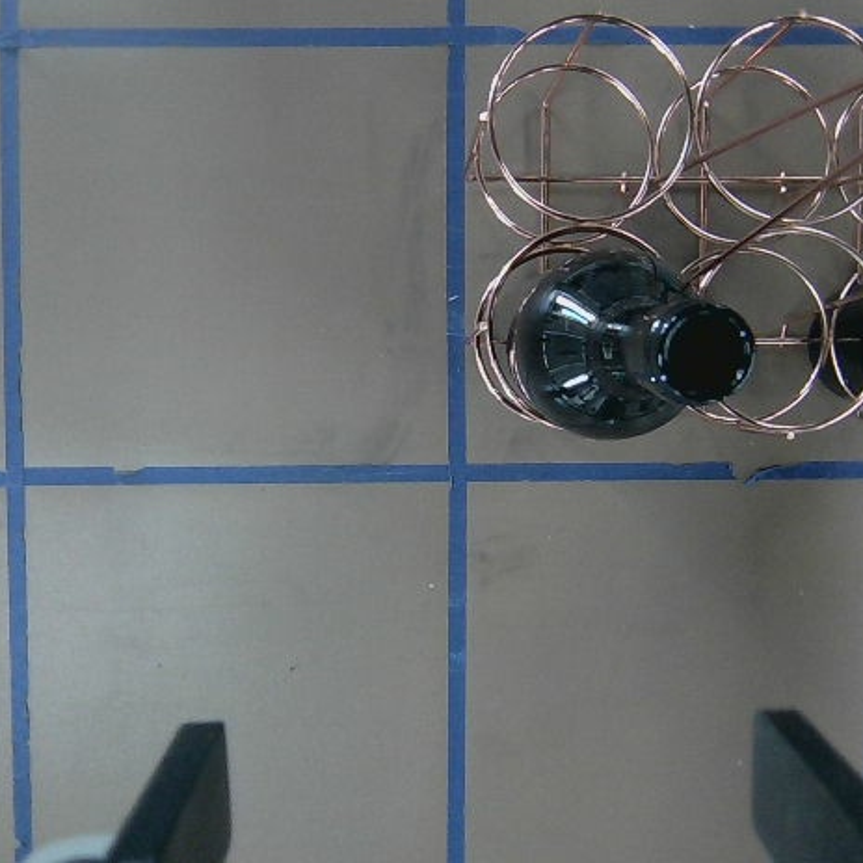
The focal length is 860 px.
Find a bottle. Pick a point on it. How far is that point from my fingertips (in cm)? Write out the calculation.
Where the fingertips would meet: pixel (485, 734), depth ≈ 16.0 cm
Bottle: pixel (616, 346), depth ≈ 27.6 cm
Forward = object depth - fingertip depth = 27.6 - 16.0 = 11.6 cm
Right of the fingertips ≈ 5.0 cm
Down from the fingertips ≈ -8.1 cm
Distance = sqrt(forward^2 + right^2 + down^2) = sqrt(11.6^2 + 5.0^2 + (-8.1)^2) = 15.0 cm
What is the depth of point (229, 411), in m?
0.476
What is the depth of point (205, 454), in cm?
47.7
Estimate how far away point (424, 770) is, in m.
0.486
